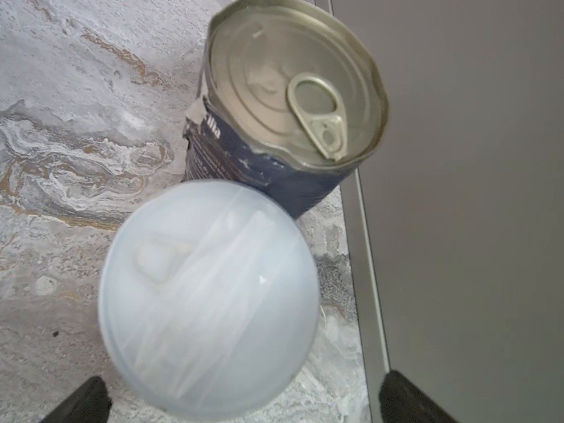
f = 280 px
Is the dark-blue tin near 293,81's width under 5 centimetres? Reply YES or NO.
NO
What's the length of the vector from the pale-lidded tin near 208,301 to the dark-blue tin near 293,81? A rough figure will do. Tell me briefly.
Roughly 8 centimetres.
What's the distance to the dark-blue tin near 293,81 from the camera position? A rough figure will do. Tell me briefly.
It's 10 centimetres away.
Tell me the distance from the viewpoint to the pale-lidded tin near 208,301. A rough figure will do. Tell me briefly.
9 centimetres.
